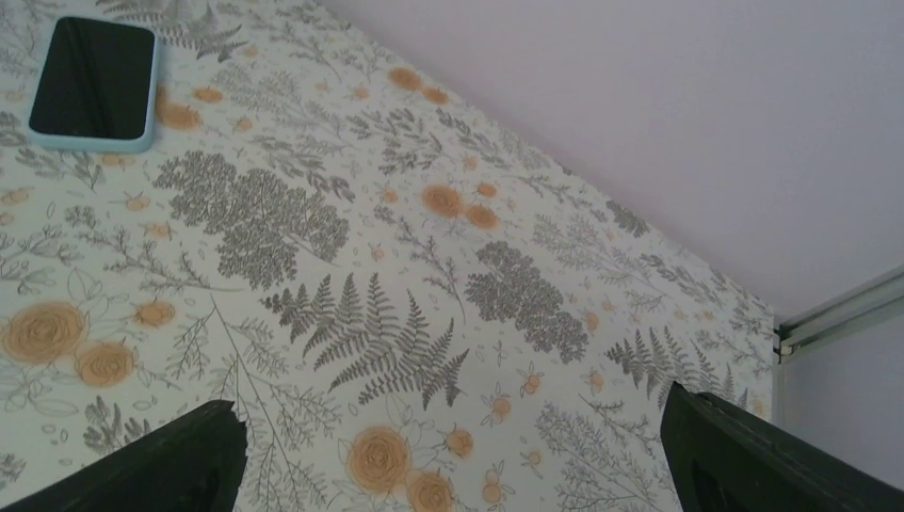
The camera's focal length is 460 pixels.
Operator: How far apart are the jaw tips and the phone?
Robot: It's 0.411 meters.
Operator: Which way should the end effector shift to line up with the pale blue case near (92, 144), left or right?
Robot: My answer: left.
Operator: If we only count the gripper's forward direction, how far is the pale blue case from the fingertips?
Robot: 0.264 meters in the pointing direction.
